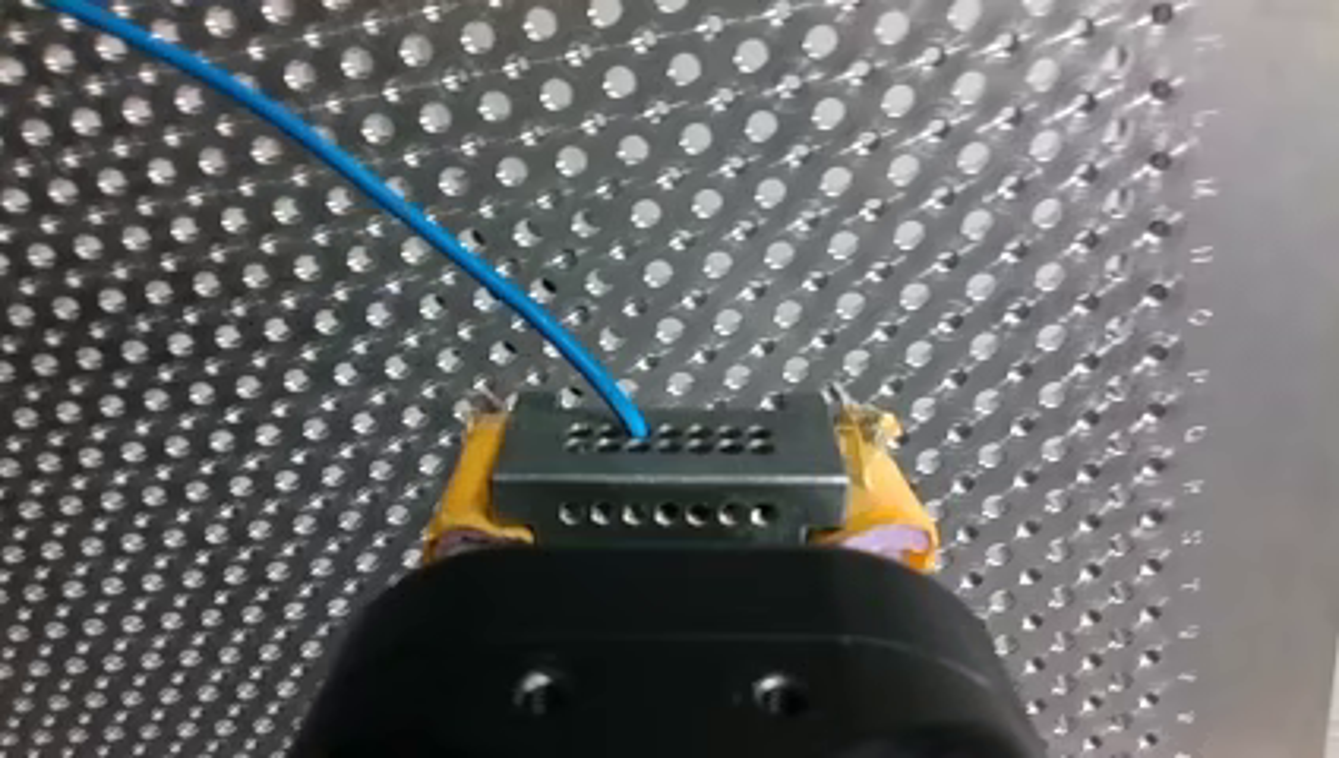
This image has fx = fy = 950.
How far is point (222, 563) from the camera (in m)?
0.39
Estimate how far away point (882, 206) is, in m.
0.30
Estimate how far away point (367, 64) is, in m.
0.30
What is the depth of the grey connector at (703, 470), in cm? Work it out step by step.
Actual size ≈ 4.2 cm
Edges: (494, 468), (844, 472)
Apparent size = √((844 − 494)² + (472 − 468)²) = 350 px
Depth = focal length × actual size ÷ apparent size = 950 × 4.2 ÷ 350 = 11.4 cm
